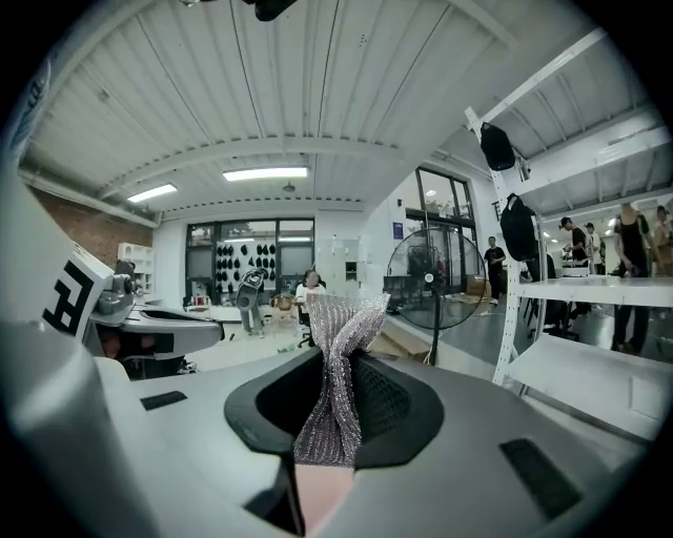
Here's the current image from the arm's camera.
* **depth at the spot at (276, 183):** 260.6 cm.
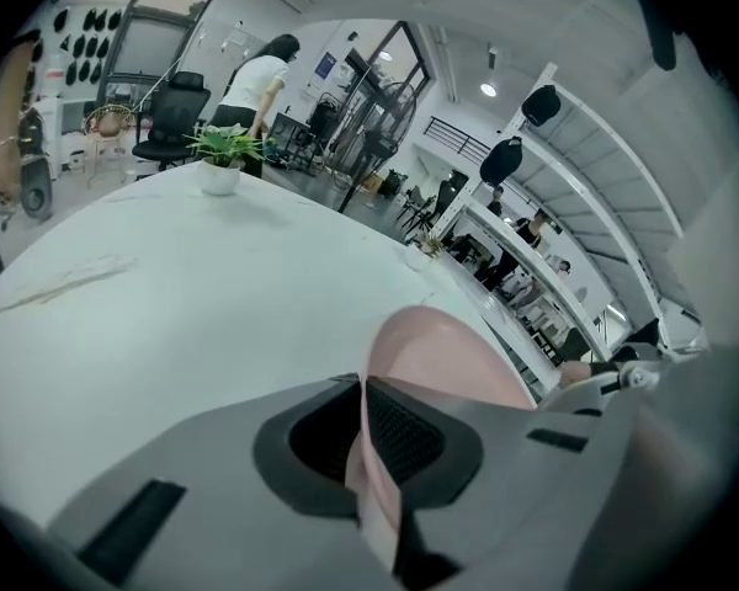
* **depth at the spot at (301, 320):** 14.3 cm.
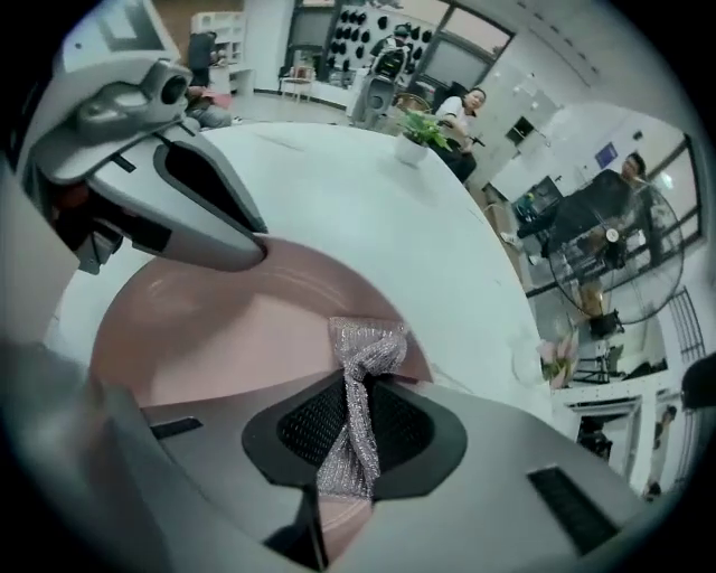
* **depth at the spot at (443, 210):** 23.3 cm.
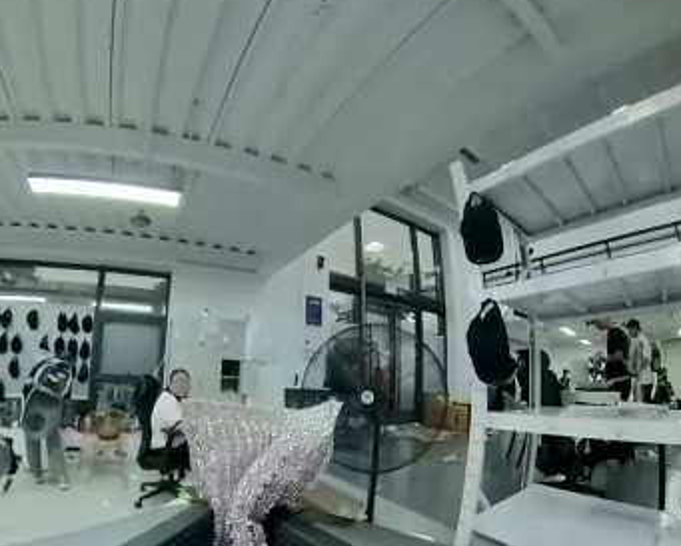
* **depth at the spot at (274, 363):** 348.7 cm.
